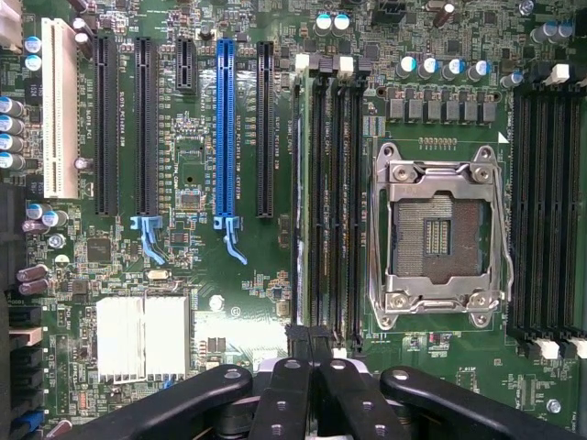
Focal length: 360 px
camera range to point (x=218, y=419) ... 3.7 inches
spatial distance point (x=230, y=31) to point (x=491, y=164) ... 6.3 inches
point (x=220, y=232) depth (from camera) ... 7.6 inches
